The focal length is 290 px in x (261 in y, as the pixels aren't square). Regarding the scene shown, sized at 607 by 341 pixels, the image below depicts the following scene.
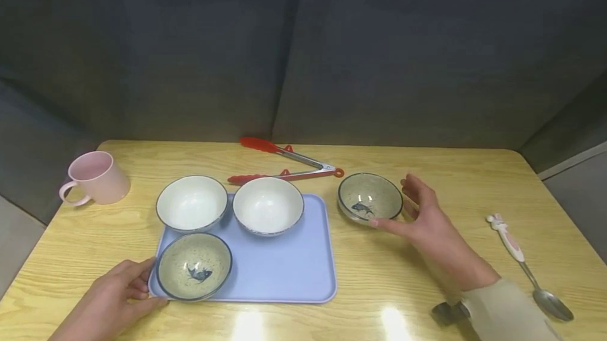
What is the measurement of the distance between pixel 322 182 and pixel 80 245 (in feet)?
1.58

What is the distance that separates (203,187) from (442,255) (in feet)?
1.32

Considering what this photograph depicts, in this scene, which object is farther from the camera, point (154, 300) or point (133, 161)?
point (133, 161)

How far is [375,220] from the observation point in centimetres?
48.2

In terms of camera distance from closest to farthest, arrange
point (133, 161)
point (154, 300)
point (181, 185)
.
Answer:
point (154, 300) < point (181, 185) < point (133, 161)

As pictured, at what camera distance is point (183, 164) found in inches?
25.52

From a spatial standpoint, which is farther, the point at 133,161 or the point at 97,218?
the point at 133,161

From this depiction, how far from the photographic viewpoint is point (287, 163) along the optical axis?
0.67m

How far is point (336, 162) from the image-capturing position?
0.68 meters

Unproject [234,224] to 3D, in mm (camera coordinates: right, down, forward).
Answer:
(-130, 114, 551)

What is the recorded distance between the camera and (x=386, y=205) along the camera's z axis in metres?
0.58

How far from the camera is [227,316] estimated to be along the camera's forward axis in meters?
0.45

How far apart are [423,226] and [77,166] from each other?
59.6 centimetres

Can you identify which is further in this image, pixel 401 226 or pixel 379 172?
pixel 379 172

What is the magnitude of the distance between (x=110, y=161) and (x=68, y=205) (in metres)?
0.15

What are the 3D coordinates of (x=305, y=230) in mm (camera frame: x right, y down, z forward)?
(2, 122, 551)

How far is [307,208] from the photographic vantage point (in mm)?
578

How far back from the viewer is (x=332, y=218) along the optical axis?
57.4 cm

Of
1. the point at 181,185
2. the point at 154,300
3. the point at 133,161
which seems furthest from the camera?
the point at 133,161

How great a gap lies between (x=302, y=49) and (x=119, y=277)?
0.45 m

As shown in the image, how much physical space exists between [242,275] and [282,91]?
35.5 centimetres

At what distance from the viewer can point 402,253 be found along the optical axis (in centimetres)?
55.4

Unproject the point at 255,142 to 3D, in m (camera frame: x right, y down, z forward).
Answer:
(-0.110, -0.071, 0.670)
